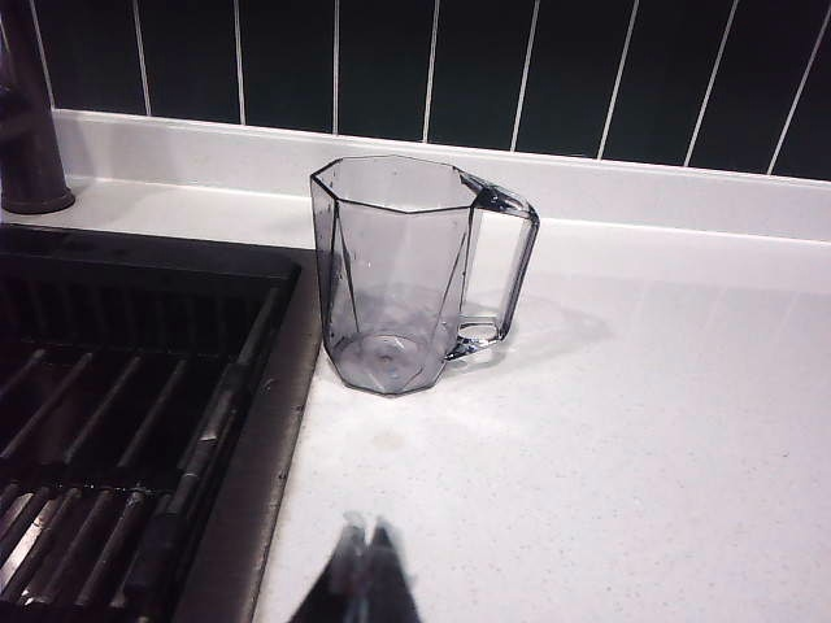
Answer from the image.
Measured against the mug at 404,273 and the slatted rack at 91,453, the gripper tips sit closer to the mug.
